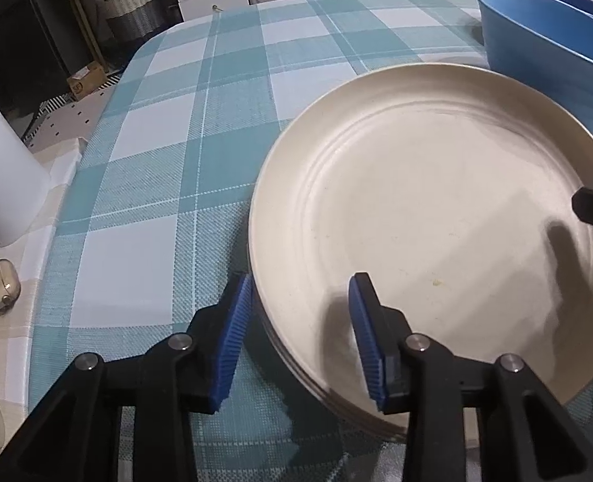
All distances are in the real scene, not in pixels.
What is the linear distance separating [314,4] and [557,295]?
0.539m

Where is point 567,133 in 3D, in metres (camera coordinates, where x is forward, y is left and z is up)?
(0.148, -0.185, 0.064)

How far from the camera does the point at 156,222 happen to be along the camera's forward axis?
221mm

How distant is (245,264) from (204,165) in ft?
0.334

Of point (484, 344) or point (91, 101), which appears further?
point (91, 101)

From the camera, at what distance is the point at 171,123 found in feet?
0.945

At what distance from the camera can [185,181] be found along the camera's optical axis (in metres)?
0.240

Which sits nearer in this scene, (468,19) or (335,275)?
(335,275)

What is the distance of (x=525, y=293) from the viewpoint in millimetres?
138

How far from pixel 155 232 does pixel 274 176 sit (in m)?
0.112

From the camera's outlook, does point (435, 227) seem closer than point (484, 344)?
No

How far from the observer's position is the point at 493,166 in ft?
0.574

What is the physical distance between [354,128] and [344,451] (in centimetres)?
18.5

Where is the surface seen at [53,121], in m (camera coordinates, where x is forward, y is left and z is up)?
(1.573, 1.660, 0.728)

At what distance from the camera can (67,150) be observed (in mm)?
482

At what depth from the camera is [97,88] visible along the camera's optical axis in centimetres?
166.3

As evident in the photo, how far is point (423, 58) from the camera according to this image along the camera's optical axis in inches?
11.63

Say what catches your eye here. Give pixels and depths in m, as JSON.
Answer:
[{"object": "teal checked tablecloth", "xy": [204, 104], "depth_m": 0.297}]
